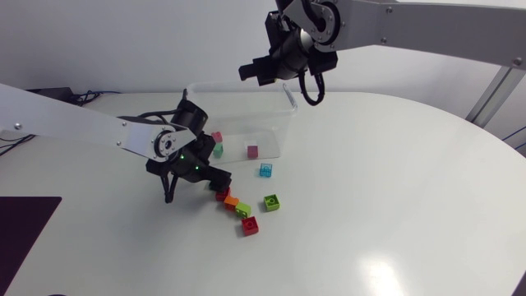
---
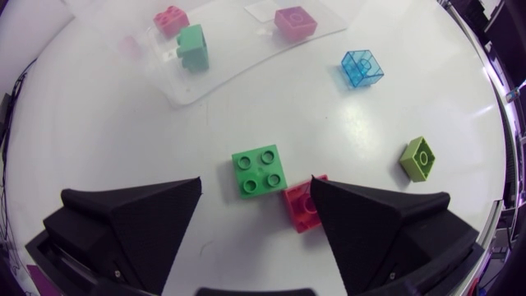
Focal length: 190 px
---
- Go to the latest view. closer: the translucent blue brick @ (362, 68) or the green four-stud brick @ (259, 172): the green four-stud brick
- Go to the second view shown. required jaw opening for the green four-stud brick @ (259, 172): 0.031 metres
